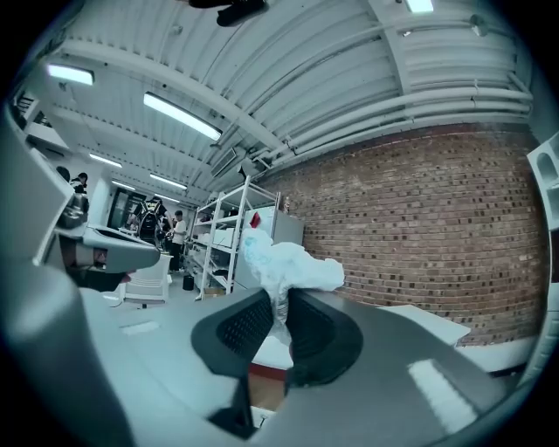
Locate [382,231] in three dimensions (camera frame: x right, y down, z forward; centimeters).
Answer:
(86.9, 9.3, 97.9)

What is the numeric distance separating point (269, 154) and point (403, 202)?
1.712 meters

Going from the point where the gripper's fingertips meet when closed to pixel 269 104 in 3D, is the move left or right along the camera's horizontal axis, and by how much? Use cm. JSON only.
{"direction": "left", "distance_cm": 14.6}

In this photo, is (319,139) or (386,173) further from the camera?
(319,139)

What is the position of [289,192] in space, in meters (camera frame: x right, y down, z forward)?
(0.111, -0.411, 1.863)

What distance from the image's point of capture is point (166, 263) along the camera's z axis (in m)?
0.931

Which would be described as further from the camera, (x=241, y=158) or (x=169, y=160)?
(x=169, y=160)

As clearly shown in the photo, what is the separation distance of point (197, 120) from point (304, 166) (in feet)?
4.942

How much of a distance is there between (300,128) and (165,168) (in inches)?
150.27

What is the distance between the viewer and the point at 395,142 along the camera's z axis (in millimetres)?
983

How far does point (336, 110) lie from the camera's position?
1.244 m

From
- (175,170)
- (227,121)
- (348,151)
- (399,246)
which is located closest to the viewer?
(399,246)

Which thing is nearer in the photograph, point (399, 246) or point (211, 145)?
point (399, 246)

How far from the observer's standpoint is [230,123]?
1.579 metres

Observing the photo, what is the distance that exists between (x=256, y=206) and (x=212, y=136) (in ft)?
4.112

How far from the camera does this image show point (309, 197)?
1600 millimetres

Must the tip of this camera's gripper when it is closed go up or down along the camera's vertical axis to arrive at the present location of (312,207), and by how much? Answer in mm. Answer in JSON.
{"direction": "up", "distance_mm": 217}

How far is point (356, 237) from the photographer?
44.29 inches

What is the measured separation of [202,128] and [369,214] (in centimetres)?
211.0

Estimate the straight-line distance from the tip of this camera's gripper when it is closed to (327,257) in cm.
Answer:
129.8

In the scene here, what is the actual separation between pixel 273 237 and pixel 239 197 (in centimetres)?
107.0

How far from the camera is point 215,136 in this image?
142.6 centimetres

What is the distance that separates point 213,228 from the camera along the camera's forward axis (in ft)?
6.572

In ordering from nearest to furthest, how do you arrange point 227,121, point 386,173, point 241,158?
point 386,173 → point 227,121 → point 241,158

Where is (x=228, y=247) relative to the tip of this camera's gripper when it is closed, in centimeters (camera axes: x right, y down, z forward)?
(-66.1, 27.8, 145.5)

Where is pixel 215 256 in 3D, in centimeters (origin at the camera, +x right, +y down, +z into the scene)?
(-118.5, 62.8, 215.8)

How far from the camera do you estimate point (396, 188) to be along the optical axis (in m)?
0.945
